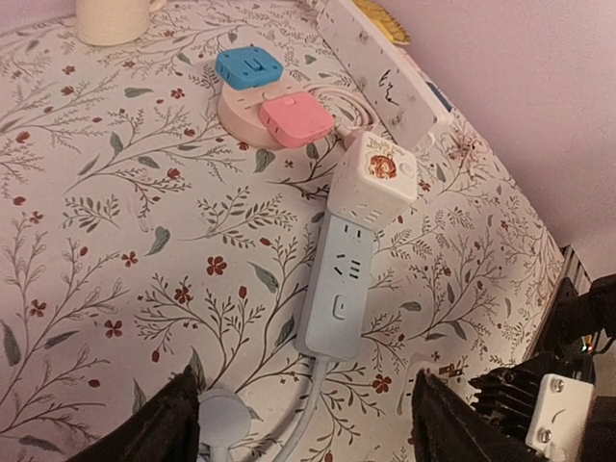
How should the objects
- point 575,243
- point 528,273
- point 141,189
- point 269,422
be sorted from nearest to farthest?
point 269,422, point 141,189, point 528,273, point 575,243

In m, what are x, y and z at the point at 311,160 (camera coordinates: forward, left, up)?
(0.342, -0.007, 0.070)

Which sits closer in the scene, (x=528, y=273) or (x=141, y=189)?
(x=141, y=189)

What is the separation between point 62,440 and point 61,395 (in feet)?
0.105

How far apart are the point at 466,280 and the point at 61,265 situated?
1.310ft

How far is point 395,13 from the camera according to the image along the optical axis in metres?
0.630

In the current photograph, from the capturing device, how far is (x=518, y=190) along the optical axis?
0.510m

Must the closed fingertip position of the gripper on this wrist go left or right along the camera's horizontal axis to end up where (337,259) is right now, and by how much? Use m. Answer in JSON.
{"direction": "right", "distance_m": 0.026}

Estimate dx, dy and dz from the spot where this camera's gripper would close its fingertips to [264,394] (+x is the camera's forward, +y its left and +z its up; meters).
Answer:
(0.122, 0.030, -0.069)

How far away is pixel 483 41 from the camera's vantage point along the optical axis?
0.511 m

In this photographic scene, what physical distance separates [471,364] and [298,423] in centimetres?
19.6

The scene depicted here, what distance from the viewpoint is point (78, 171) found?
0.779 feet

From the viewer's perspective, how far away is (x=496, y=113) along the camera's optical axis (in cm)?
55.3

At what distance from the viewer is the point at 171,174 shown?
272mm

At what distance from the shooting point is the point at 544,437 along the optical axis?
0.328ft

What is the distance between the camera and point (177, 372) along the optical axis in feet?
0.658

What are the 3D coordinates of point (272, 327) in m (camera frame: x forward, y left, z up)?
(0.243, 0.025, -0.077)

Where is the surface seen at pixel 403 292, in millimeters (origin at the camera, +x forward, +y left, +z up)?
(305, -96, -63)

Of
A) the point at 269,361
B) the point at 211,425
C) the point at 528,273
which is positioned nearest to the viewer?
the point at 211,425

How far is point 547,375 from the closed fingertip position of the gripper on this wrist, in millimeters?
118

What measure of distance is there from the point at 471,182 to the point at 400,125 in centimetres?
15.1

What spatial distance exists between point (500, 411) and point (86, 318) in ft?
0.837

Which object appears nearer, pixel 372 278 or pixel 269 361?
pixel 269 361

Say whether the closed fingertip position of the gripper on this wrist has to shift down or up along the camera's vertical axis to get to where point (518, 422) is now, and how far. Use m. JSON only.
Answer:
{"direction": "down", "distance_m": 0.035}

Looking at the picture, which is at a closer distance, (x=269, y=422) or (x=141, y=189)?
(x=269, y=422)

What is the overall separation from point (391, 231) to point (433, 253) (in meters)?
0.059

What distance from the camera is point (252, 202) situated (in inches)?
11.41
